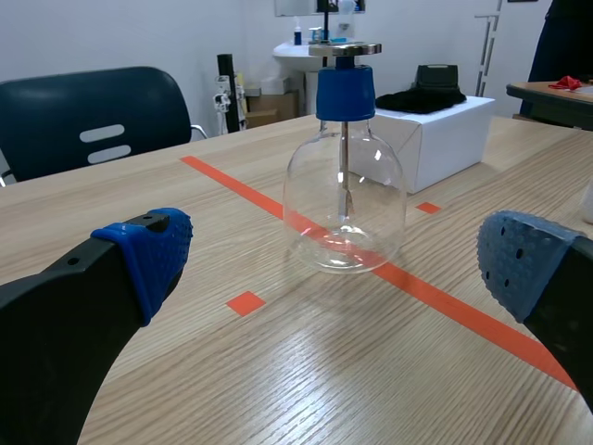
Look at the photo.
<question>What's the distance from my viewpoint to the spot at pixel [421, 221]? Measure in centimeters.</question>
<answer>around 34.3cm</answer>
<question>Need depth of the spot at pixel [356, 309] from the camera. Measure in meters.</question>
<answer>around 0.241m</answer>
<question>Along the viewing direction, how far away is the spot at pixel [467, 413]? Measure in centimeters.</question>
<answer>around 17.5cm</answer>
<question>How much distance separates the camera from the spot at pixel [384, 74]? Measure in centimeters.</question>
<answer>around 252.5cm</answer>
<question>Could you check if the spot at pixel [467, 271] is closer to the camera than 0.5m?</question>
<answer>yes</answer>
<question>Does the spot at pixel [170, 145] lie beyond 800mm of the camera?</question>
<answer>yes</answer>
